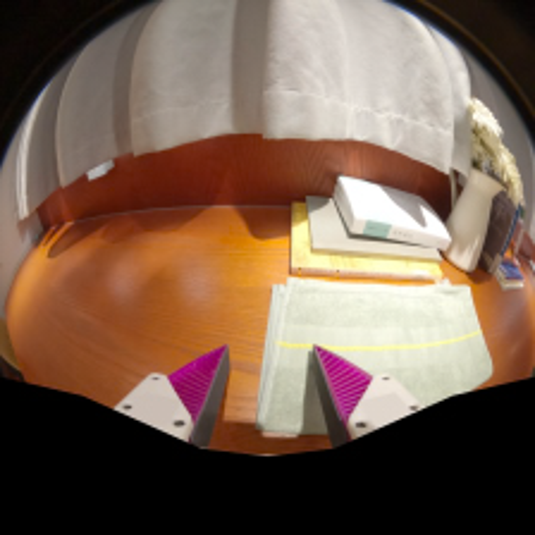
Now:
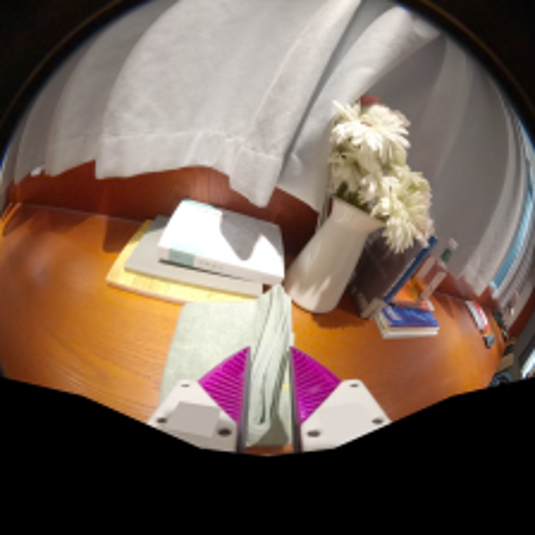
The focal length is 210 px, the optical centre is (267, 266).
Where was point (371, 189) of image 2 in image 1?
[500, 162]
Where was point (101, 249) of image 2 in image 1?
[251, 237]
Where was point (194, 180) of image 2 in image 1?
[346, 155]
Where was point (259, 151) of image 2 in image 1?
[438, 127]
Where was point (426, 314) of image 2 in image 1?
[516, 268]
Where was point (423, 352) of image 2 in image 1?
[520, 301]
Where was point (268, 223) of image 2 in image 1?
[412, 194]
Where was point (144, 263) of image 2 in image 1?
[334, 241]
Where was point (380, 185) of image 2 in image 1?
[502, 159]
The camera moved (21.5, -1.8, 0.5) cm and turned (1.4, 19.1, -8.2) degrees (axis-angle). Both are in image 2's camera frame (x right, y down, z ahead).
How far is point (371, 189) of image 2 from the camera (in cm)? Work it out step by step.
Match in image 1: (500, 162)
Lens distortion: too large to triangulate
Depth ≈ 21.2 cm
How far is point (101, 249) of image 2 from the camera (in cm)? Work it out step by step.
Match in image 1: (251, 237)
Lens distortion: too large to triangulate
Depth ≈ 33.6 cm
